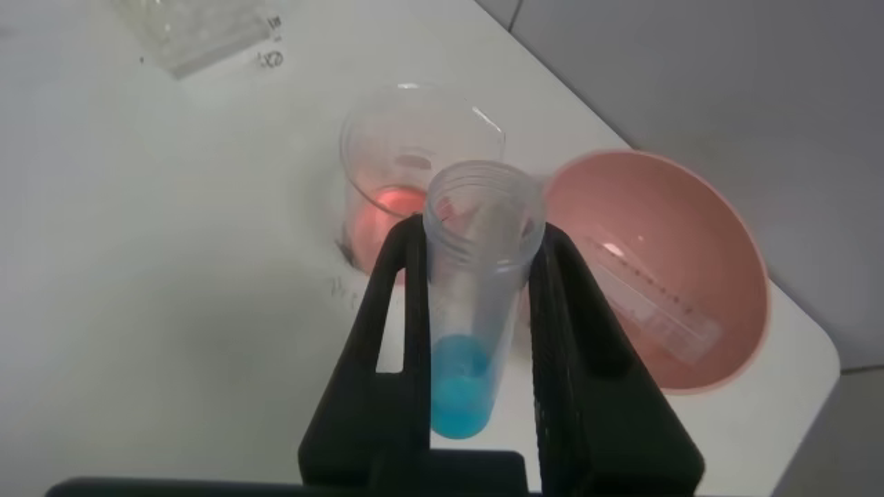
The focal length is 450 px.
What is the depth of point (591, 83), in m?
0.38
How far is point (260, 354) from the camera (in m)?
0.27
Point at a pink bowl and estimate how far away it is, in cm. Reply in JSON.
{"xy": [630, 202], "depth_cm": 30.6}
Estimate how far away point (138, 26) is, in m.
0.34
